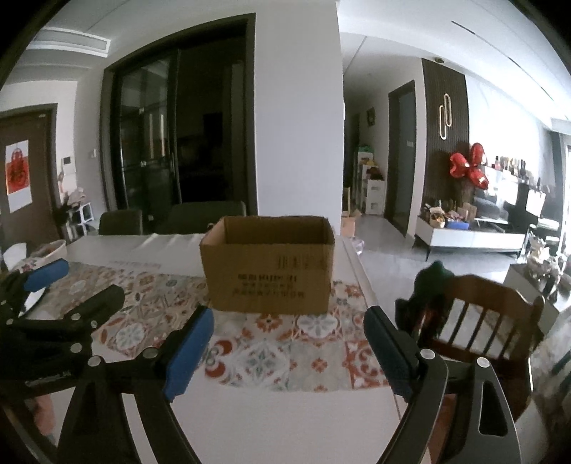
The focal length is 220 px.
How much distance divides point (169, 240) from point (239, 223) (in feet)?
1.498

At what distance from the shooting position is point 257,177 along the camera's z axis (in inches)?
57.28

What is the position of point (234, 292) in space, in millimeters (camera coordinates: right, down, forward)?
(-102, 86, 395)

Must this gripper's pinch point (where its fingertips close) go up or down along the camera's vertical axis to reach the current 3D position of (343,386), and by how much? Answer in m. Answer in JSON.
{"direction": "down", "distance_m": 0.165}

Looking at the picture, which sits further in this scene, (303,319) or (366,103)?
(366,103)

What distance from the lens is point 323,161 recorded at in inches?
54.69

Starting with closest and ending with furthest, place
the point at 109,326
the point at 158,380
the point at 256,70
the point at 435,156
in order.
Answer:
the point at 158,380, the point at 109,326, the point at 256,70, the point at 435,156

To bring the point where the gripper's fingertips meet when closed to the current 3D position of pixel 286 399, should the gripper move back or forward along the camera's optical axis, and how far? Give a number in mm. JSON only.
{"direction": "forward", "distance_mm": 119}

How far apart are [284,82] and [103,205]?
198.5 centimetres

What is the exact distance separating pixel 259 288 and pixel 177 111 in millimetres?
1752

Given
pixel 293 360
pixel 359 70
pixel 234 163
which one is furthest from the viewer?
pixel 359 70

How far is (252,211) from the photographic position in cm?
155.8

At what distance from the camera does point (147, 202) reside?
5.578ft

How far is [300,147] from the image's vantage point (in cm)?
135.5

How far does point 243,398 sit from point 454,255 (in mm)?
2731

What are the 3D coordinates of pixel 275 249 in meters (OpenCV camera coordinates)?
(-0.022, 0.006, 0.350)

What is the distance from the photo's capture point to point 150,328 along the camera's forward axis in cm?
35.6

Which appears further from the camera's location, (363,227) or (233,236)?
(363,227)

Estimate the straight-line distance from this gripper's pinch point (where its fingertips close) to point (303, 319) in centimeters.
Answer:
29.3

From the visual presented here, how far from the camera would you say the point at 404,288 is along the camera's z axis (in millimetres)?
1642

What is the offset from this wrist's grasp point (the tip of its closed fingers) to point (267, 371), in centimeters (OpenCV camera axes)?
(-3.4, 15.3, 16.5)

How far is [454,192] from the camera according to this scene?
2034mm

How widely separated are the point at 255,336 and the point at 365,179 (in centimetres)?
366.5

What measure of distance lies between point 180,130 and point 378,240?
2436 mm

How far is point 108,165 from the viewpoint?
1.470 meters

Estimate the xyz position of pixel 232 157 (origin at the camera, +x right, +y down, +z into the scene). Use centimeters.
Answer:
(-43.9, -68.1, 157.4)

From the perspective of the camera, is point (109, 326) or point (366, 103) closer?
point (109, 326)
